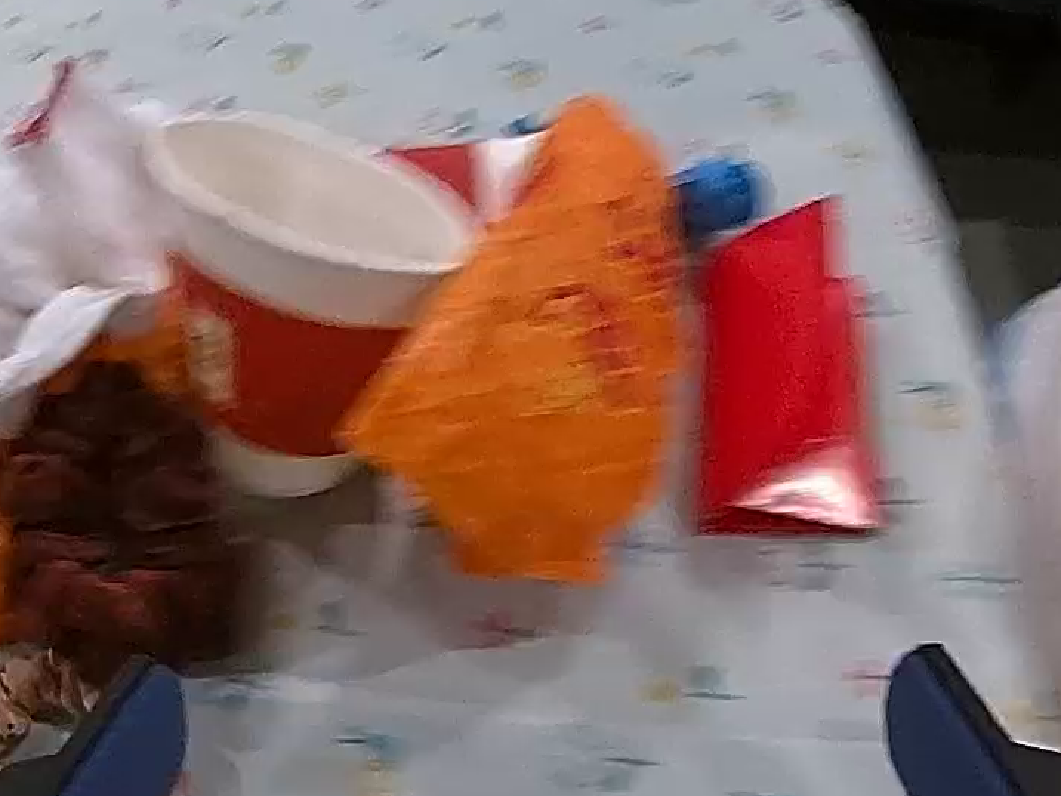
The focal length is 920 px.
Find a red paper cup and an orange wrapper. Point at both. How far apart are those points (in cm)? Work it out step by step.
Red paper cup: at (308, 246), depth ~ 18.2 cm
Orange wrapper: at (521, 406), depth ~ 18.3 cm
Difference in the image plane ~ 5.5 cm
Depth difference = 18.3 - 18.2 = 0.1 cm
Total distance = sqrt(difference in the image plane**2 + depth difference**2) = sqrt(5.5**2 + 0.1**2) = 5.5 cm
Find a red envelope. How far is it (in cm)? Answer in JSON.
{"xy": [785, 446], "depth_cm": 22.4}
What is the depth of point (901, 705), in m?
0.107
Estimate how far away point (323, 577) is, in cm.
23.7
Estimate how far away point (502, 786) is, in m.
0.210
